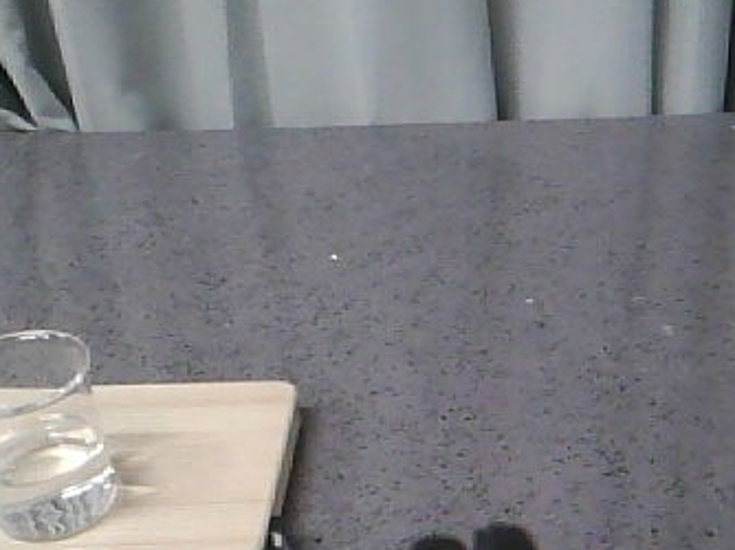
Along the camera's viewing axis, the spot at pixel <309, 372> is 51 centimetres out.
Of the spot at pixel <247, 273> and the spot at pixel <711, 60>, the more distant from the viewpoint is the spot at pixel <711, 60>.
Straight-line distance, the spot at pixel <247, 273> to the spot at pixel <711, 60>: 36 centimetres.
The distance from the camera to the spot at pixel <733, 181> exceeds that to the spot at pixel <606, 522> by 25 centimetres.
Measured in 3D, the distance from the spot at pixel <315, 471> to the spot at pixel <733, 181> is 35 centimetres.
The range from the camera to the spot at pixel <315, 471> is 45 centimetres.
